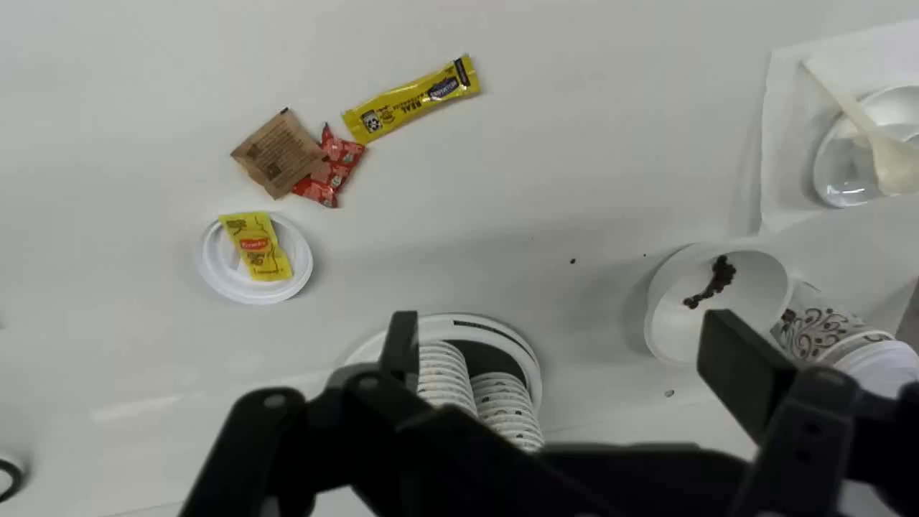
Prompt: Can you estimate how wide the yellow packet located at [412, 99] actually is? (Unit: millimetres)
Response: 27mm.

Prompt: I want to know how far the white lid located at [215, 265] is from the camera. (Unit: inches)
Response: 18.1in.

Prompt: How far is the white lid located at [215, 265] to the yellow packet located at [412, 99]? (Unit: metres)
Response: 0.225m.

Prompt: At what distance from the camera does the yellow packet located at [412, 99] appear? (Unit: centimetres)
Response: 40.4cm.

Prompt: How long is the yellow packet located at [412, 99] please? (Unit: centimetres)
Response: 11.0cm.

